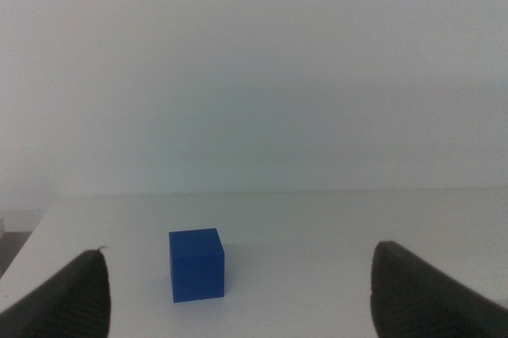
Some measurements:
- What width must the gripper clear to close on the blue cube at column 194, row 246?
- 2.0 inches.
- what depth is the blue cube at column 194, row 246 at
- 16.5 inches.
